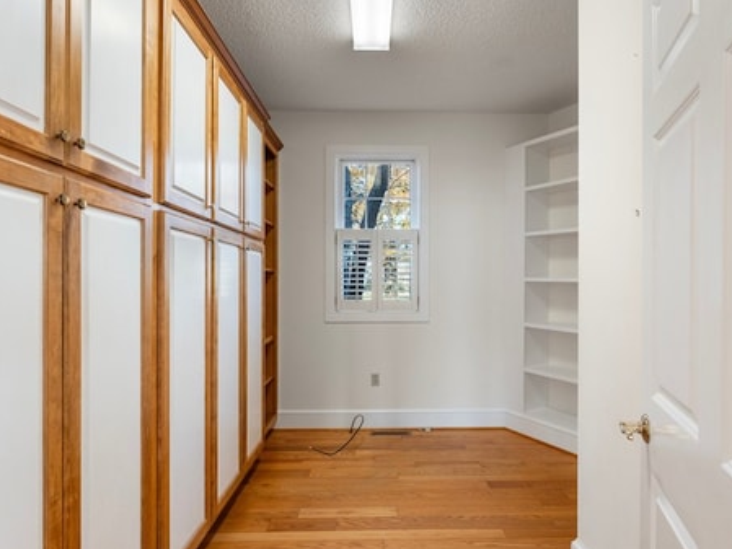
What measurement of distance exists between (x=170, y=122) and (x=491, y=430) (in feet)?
10.2

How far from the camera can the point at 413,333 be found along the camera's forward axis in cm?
370

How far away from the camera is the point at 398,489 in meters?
2.57

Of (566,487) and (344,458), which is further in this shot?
(344,458)

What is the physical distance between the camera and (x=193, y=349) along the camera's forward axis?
184cm

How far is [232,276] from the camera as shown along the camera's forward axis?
93.2 inches

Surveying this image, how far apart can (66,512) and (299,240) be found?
2.76 m

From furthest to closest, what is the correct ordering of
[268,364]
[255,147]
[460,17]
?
1. [268,364]
2. [255,147]
3. [460,17]

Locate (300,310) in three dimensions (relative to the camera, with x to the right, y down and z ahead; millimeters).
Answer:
(-519, 289, 3710)

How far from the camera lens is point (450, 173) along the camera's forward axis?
3702 millimetres

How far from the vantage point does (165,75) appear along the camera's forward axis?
1.57 m

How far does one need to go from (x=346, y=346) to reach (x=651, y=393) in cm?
283

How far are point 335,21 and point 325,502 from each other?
2.54 m

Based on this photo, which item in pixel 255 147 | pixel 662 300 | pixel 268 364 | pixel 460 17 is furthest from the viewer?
pixel 268 364

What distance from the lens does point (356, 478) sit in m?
2.74

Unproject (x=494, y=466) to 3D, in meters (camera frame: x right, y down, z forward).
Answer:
(0.83, 1.23, 2.87)

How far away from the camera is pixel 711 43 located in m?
0.70

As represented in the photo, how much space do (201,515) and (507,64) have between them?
2958mm

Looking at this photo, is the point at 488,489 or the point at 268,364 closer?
the point at 488,489

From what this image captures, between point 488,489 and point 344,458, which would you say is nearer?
point 488,489

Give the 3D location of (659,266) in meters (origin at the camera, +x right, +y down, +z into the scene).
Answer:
(0.63, -0.02, 0.95)

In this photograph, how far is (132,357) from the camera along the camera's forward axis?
1.38m

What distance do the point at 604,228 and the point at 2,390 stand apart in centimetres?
176
